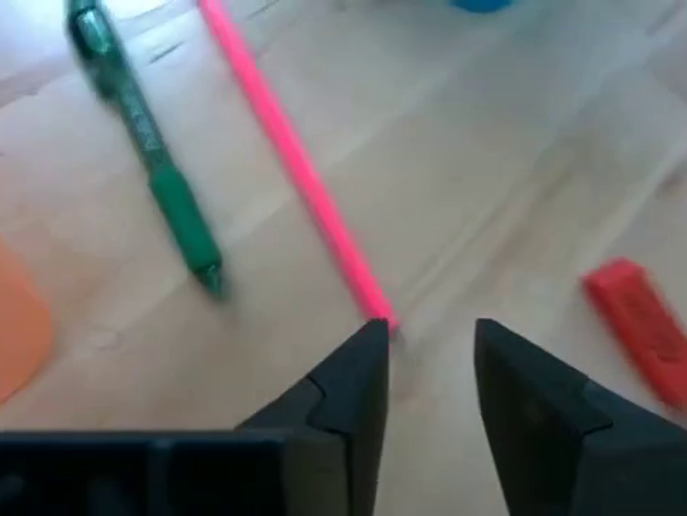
sensor-to-small red block eraser at (650,330) distance (millimeters): 159
claw tip to the thin pink pencil at (296,161) distance (millimeters): 89
the small red block eraser at (650,330) sideways correction (millimeters): 77 right
